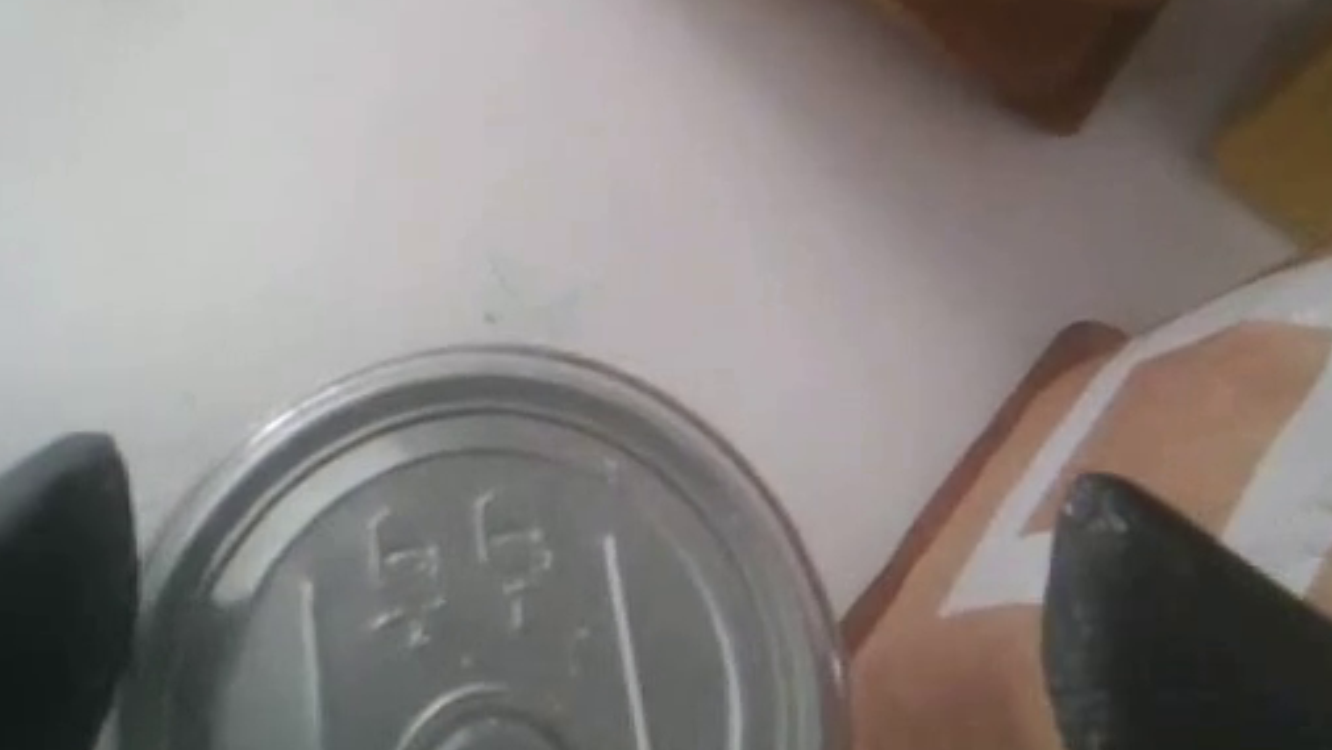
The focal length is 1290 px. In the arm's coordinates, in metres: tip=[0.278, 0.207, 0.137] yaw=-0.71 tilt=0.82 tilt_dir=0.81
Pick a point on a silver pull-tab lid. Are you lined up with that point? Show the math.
Silver pull-tab lid: pixel (490, 646)
Going straight down, the gripper lands at: (588, 577)
Error right in the image: about -0.009 m
Error up in the image: about -0.006 m
Image right, in the arm's axes = (cos(yaw), sin(yaw)) = (cos(-0.71), sin(-0.71)) = (0.758, -0.652)
Image up, in the arm's axes = (-sin(yaw), cos(yaw)) = (0.652, 0.758)
Move = error right * image right + error up * image up = -0.009 * (0.758, -0.652) + (-0.006) * (0.652, 0.758) = (-0.011, 0.001) m
New position = tip + move = (0.278, 0.207) + (-0.011, 0.001) = (0.267, 0.208) m
Distance to move = sqrt((-0.011)^2 + 0.001^2) = 0.011 m
Lined up (within 0.02 m)? 0.011 < 0.02, so yes
